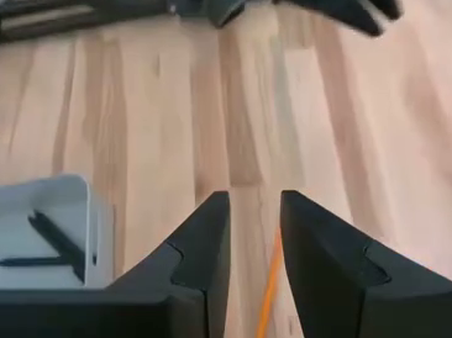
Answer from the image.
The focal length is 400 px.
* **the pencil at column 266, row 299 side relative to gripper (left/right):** Right
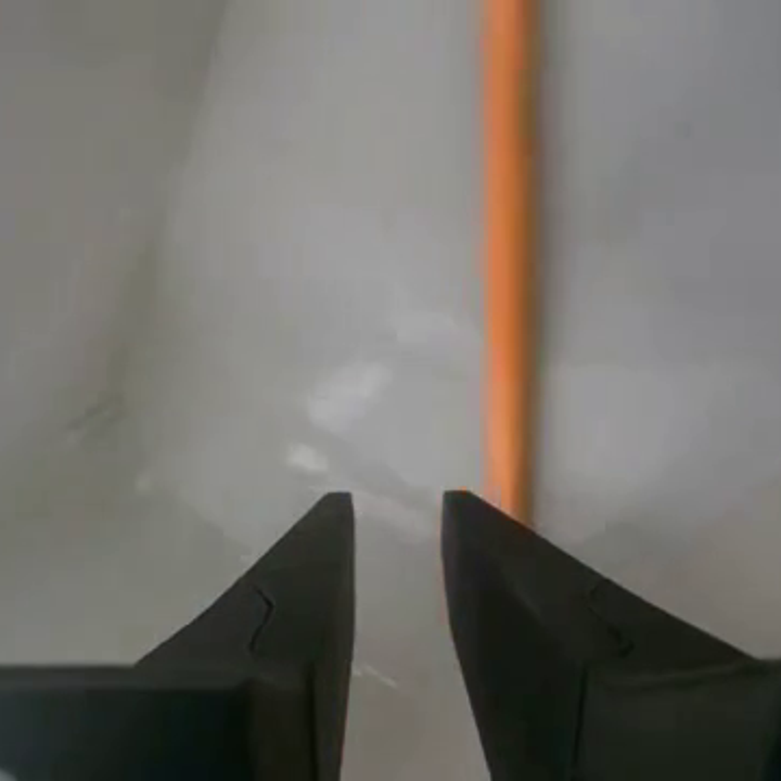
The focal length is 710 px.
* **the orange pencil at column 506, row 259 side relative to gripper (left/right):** Right
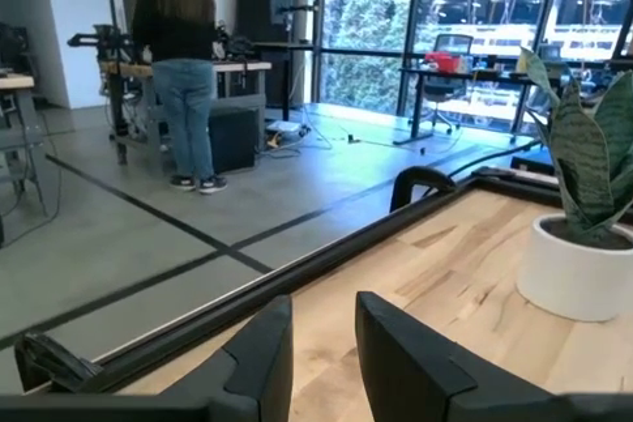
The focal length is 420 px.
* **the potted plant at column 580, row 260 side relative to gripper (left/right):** Right
